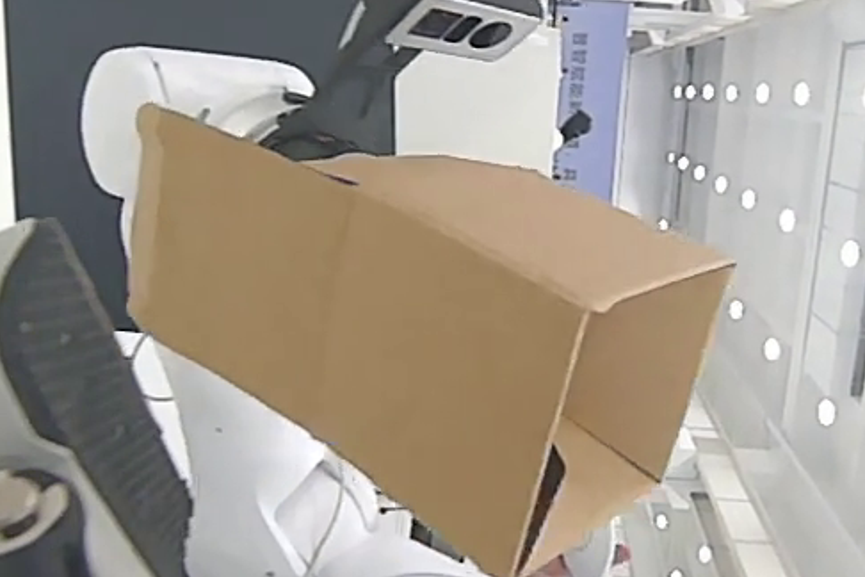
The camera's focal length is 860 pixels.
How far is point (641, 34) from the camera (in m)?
8.058
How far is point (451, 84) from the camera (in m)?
1.243
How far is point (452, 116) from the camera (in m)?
1.252
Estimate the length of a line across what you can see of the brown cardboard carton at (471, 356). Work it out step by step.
Physical size ≈ 19.1 cm
Opposite edges: (133, 213), (673, 441)
Apparent size = √((673 - 133)² + (441 - 213)²) = 586 px
